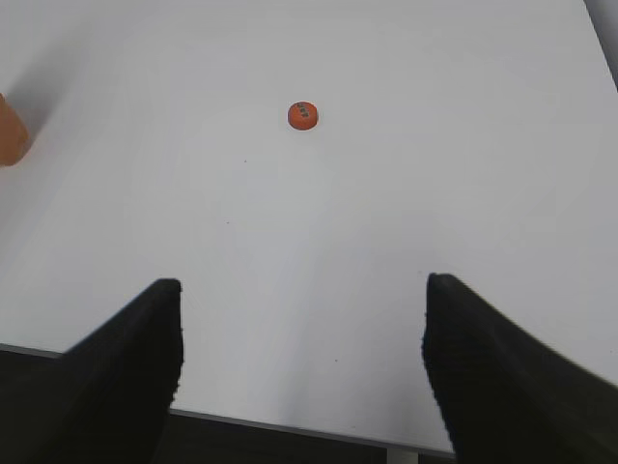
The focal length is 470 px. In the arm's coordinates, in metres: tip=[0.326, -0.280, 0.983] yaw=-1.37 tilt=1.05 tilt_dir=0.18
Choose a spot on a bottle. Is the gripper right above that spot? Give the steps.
Bottle: at (11, 130)
Going straight down, the gripper lands at: (287, 460)
Gap right in the picture ≈ -0.250 m
Gap up in the picture ≈ 0.267 m
Picture right, in the arm's axes = (cos(yaw), sin(yaw)) = (cos(-1.37), sin(-1.37)) = (0.199, -0.980)
Picture up, in the arm's axes = (-sin(yaw), cos(yaw)) = (0.980, 0.199)
Move = gap right × picture right + gap up × picture up = -0.250 × (0.199, -0.980) + 0.267 × (0.980, 0.199) = (0.212, 0.298) m
New position = tip + move = (0.326, -0.280) + (0.212, 0.298) = (0.538, 0.018) m
Length of the move = √(0.212² + 0.298²) = 0.366 m
Lined up (within 0.02 m)? 0.366 ≥ 0.02, so no
